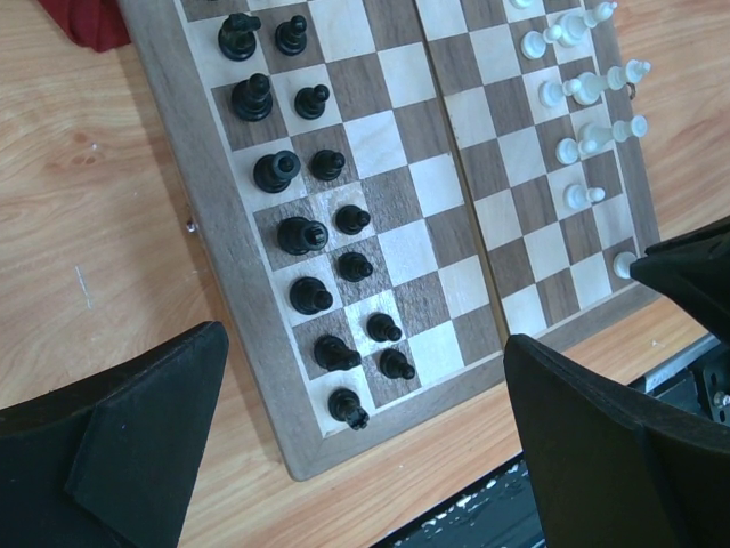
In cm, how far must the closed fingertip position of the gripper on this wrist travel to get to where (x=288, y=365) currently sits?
11.7

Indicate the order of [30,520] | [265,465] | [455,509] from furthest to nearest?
1. [455,509]
2. [265,465]
3. [30,520]

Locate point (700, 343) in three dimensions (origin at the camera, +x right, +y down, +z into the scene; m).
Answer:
(0.280, 0.058, 0.405)

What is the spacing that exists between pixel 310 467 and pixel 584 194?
0.751 ft

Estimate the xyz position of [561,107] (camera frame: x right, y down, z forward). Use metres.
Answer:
(0.123, -0.104, 0.308)

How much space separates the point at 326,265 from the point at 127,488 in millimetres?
177

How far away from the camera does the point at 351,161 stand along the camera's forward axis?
0.261m

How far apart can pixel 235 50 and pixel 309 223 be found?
86mm

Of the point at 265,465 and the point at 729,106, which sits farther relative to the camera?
the point at 729,106

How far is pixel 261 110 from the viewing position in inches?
9.22

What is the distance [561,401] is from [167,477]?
0.288ft

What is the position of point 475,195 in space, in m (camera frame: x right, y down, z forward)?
(0.064, -0.045, 0.287)

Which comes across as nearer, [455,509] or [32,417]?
[32,417]

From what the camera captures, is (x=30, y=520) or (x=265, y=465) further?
(x=265, y=465)

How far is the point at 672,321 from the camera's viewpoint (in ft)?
1.282

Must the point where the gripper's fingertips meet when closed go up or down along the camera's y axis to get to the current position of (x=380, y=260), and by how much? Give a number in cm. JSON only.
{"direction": "up", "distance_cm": 2.7}

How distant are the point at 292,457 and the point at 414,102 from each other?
202 mm

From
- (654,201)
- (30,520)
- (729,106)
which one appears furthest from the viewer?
(729,106)

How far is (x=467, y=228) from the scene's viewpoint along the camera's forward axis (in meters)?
0.287

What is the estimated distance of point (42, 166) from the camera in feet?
0.765

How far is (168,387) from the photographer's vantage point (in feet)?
0.353

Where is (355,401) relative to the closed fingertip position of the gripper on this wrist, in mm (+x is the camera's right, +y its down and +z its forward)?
(-5, 47, 110)

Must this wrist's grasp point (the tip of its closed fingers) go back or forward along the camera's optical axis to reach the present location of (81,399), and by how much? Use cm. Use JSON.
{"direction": "back", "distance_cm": 6.2}

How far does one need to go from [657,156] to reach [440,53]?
21.1 centimetres

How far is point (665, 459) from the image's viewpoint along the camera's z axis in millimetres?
69

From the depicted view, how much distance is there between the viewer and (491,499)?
0.338 meters

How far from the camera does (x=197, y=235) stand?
0.853ft
